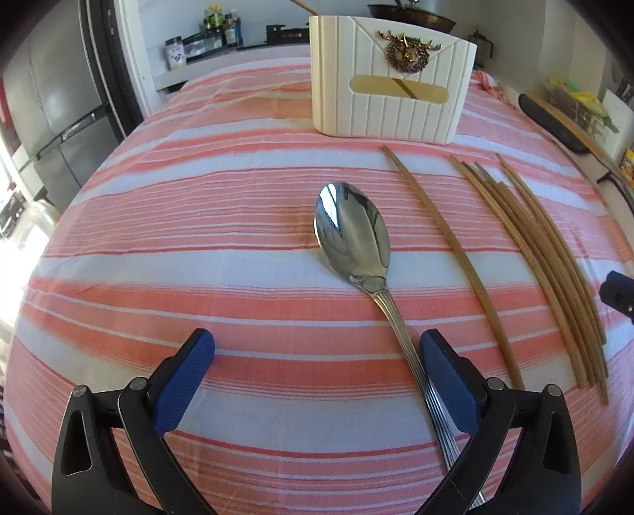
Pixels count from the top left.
Of the two, the surface at (x=335, y=83) and the surface at (x=370, y=309), the farther is the surface at (x=335, y=83).
Looking at the surface at (x=394, y=209) and the surface at (x=260, y=392), what sits nearer the lens is the surface at (x=260, y=392).
The vector from the surface at (x=451, y=409) to the surface at (x=225, y=409) has a length of 0.095 meters.
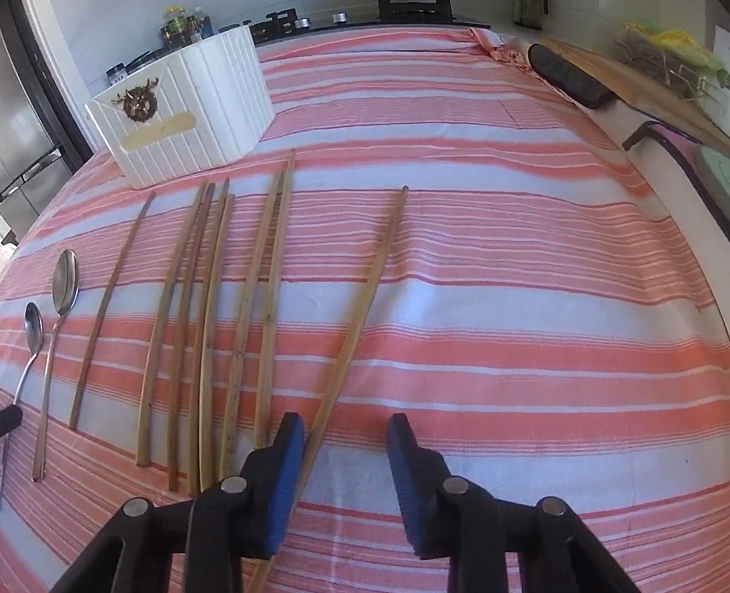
Of the two, the surface at (x=232, y=265) and the surface at (x=254, y=357), the farther is the surface at (x=232, y=265).
Looking at the surface at (x=241, y=490) and the surface at (x=449, y=216), what sits nearer the lens is the surface at (x=241, y=490).
The vector from the surface at (x=232, y=265) to the surface at (x=217, y=164) has a length of 0.150 meters.
